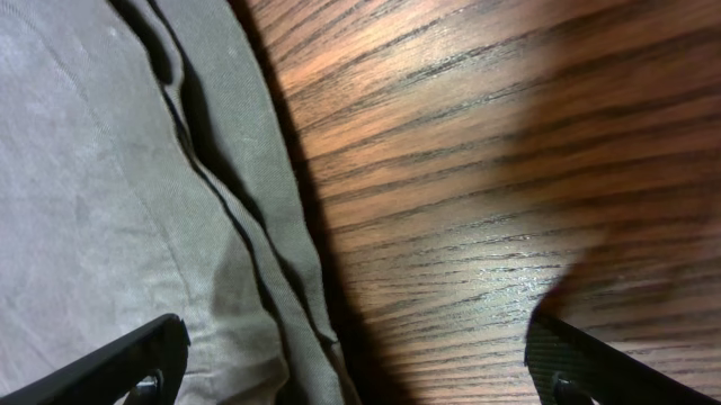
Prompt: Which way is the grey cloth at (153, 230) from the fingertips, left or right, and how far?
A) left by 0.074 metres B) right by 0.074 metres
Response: A

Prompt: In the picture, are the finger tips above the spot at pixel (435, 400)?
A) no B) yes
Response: B

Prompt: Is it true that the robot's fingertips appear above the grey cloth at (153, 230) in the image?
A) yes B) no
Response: B

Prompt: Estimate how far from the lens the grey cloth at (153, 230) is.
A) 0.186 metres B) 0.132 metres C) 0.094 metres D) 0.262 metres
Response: B

